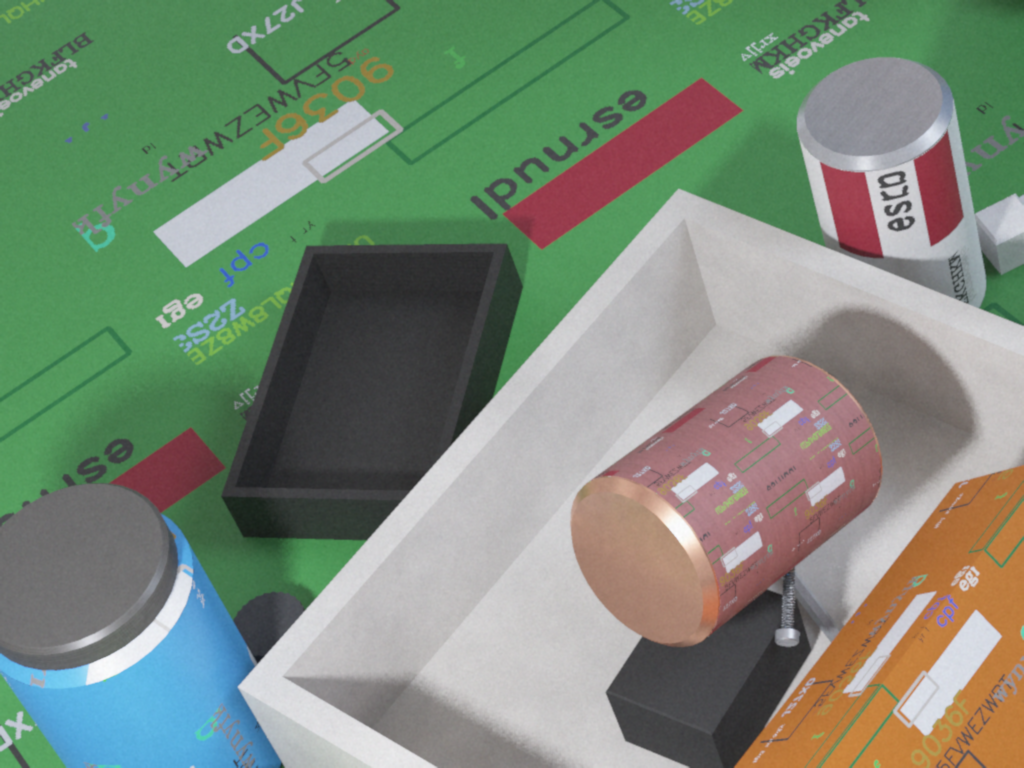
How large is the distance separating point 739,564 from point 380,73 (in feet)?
1.599

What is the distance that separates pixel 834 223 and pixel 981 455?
0.117 m

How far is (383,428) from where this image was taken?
1.251 m

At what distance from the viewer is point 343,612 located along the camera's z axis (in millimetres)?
1098

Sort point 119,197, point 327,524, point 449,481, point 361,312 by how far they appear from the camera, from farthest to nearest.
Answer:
point 119,197
point 361,312
point 327,524
point 449,481

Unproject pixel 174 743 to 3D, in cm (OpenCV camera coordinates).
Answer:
(-13.4, 14.3, 108.0)

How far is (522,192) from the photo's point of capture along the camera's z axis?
1.331m

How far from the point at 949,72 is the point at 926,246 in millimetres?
184

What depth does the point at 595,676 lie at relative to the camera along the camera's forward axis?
1.132m

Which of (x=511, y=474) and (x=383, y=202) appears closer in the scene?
(x=511, y=474)

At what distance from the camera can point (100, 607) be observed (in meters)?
1.036

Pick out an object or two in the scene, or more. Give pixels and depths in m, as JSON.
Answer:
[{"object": "jar", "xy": [122, 637], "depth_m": 1.034}]

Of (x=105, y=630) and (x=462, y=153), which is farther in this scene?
(x=462, y=153)

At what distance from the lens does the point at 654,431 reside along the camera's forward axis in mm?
1209

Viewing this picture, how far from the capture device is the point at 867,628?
3.392 feet

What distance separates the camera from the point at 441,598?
1149 millimetres

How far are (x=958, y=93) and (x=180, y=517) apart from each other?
421 mm

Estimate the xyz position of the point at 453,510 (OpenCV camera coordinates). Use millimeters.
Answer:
(-24, 53, 1132)
